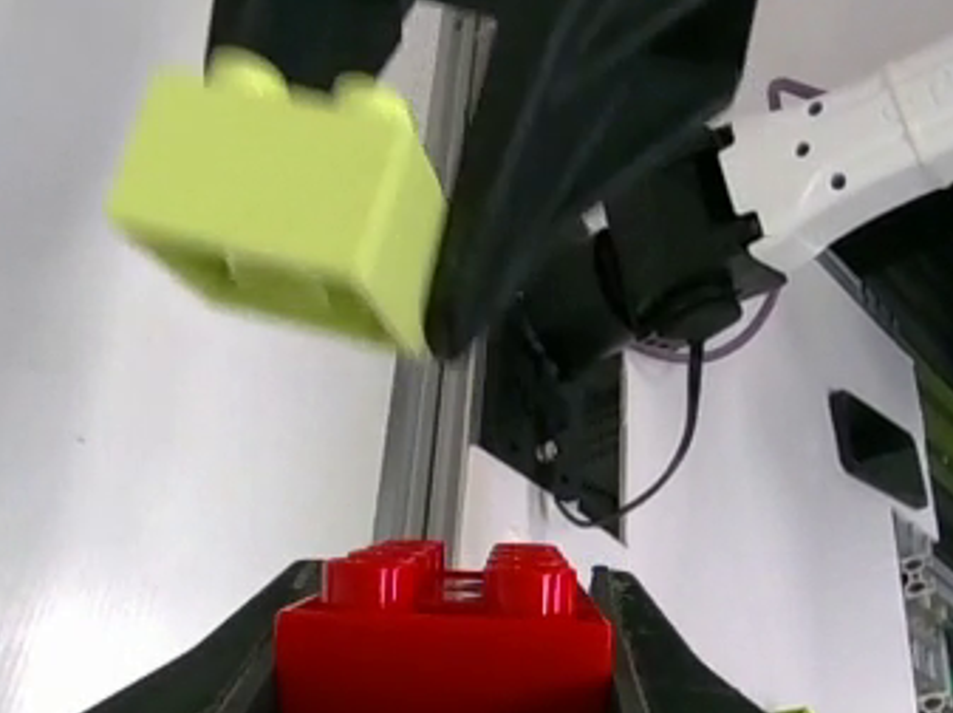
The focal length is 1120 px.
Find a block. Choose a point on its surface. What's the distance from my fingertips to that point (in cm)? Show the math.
Where the fingertips would meet: at (441, 596), depth ≈ 14.9 cm
Block: at (295, 205), depth ≈ 12.3 cm
Ahead = object depth - fingertip depth = 12.3 - 14.9 = -2.6 cm
Right of the fingertips ≈ -1.5 cm
Down from the fingertips ≈ -4.6 cm
Total distance = √(ahead² + right² + down²) = √((-2.6)² + (-1.5)² + (-4.6)²) = 5.5 cm
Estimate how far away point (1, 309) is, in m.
0.384
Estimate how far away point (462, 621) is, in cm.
10.6
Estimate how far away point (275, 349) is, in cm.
47.7
